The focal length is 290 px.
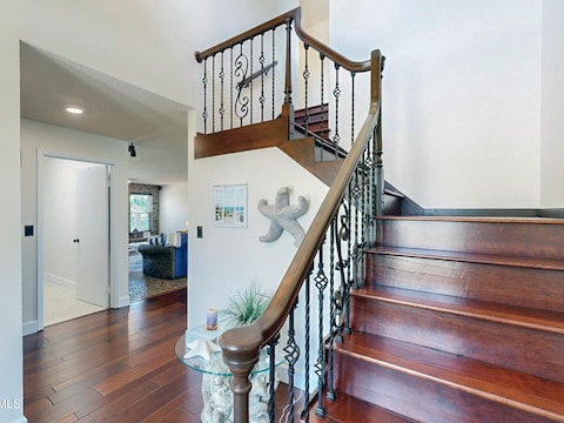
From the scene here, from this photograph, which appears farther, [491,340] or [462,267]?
[462,267]

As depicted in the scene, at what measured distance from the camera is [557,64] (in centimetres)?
200

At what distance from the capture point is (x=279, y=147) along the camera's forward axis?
2.42 meters

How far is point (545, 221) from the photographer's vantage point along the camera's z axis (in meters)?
1.50

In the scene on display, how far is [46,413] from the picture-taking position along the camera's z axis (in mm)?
1897

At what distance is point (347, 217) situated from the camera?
1.51 meters

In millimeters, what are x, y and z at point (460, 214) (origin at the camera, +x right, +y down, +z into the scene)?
(1442, 24, 2517)

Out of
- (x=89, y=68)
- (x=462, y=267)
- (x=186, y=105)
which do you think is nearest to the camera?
(x=462, y=267)

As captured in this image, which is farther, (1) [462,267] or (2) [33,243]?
(2) [33,243]

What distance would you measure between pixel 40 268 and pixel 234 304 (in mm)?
2486

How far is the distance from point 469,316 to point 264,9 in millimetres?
4229

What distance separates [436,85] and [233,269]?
2.43 m

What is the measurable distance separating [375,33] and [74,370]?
4.20m

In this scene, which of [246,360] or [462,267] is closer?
[246,360]

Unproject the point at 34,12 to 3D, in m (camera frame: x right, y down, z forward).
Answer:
(-1.61, -1.29, 1.79)

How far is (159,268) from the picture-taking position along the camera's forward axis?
18.8 feet

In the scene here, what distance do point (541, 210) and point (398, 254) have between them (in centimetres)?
145

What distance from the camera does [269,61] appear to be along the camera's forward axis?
411 centimetres

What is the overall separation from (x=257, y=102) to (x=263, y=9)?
125cm

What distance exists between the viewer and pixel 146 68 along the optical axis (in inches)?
96.6

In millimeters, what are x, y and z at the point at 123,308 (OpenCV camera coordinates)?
(-2236, 1364, 3981)

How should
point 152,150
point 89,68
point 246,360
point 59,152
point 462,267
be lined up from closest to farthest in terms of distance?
point 246,360, point 462,267, point 89,68, point 59,152, point 152,150

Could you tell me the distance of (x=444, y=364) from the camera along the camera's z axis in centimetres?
116
